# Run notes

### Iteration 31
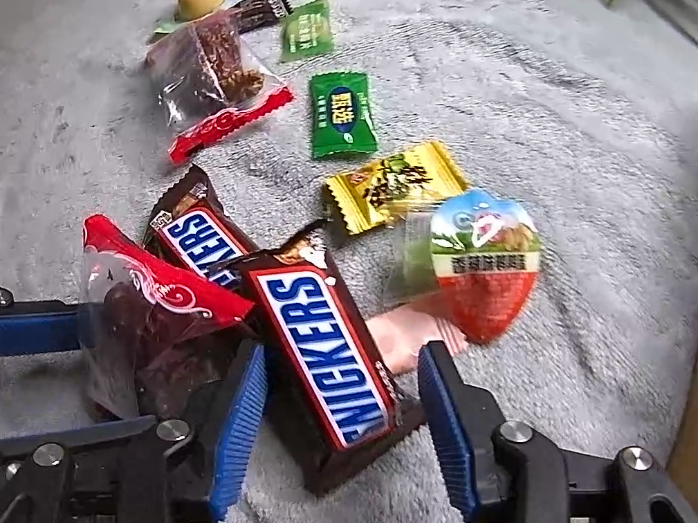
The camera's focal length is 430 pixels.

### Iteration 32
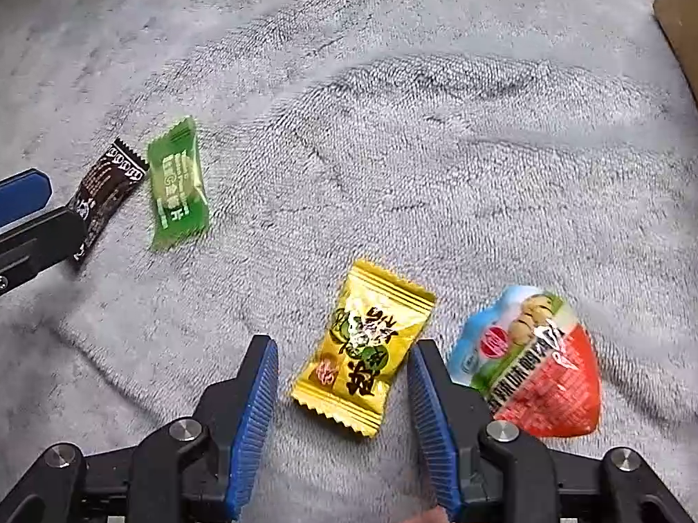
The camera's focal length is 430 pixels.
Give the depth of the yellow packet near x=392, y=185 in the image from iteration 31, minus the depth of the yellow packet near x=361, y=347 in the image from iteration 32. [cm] 2.9
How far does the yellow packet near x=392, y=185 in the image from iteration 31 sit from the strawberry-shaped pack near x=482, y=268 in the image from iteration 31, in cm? 4.5
